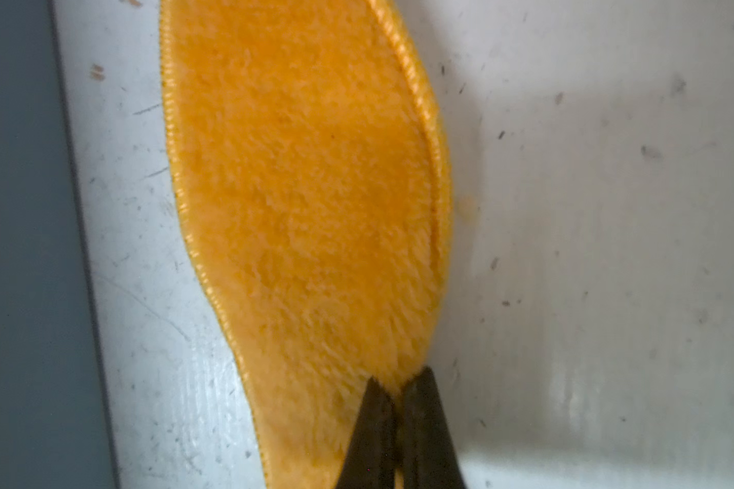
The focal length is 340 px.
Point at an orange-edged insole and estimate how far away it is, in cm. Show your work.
Location: (310, 155)
Edges: (180, 221), (448, 170)
Apparent size = √((448 - 180)² + (221 - 170)²) = 273 px
Real size ≈ 7.8 cm
Depth = focal length × real size / apparent size = 340 × 7.8 / 273 = 9.7 cm
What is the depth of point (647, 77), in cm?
8.6
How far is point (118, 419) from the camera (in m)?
0.117
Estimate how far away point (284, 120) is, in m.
0.089
